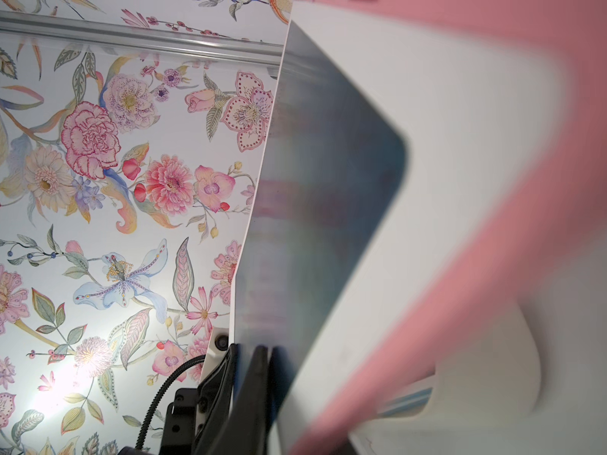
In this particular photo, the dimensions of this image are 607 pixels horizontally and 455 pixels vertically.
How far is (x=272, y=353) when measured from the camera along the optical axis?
0.333ft

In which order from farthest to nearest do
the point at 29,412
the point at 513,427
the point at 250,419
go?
the point at 29,412 > the point at 513,427 > the point at 250,419

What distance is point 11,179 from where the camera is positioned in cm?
54.7

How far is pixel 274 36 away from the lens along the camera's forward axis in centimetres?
50.0

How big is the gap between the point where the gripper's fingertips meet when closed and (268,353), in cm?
1.0

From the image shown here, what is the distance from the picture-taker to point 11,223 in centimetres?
55.6

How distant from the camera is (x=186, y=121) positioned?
0.554 meters

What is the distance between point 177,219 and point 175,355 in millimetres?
309

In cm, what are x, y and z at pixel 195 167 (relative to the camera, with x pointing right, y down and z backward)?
(-25.2, -13.1, -56.4)

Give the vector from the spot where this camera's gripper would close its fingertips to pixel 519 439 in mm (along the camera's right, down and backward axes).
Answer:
(159, 91, -104)

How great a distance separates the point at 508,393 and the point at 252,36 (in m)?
0.617

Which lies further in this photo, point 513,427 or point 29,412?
point 29,412

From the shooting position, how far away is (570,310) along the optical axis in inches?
6.99

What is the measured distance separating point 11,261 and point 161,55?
60.2 centimetres

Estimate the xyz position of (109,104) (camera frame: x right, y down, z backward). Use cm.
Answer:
(-45.6, -26.9, -54.4)

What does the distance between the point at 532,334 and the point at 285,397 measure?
202 mm

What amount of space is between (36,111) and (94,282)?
1.333 feet

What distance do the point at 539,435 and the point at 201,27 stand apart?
696 mm

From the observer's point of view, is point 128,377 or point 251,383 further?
point 128,377

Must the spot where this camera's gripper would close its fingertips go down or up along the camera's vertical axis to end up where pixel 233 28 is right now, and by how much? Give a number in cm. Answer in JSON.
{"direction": "up", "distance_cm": 42.2}

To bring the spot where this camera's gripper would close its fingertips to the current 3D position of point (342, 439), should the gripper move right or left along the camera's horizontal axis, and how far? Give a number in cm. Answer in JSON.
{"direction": "right", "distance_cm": 1.8}

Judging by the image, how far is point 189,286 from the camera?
58.6 cm

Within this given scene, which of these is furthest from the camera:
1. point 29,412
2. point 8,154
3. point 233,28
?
point 29,412

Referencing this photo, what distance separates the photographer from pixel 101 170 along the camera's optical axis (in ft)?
1.823

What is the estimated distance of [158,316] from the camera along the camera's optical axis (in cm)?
59.0

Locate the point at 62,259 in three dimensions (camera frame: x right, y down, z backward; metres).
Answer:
(-0.592, 0.074, -0.569)

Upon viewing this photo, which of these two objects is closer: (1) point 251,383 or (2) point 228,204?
(1) point 251,383
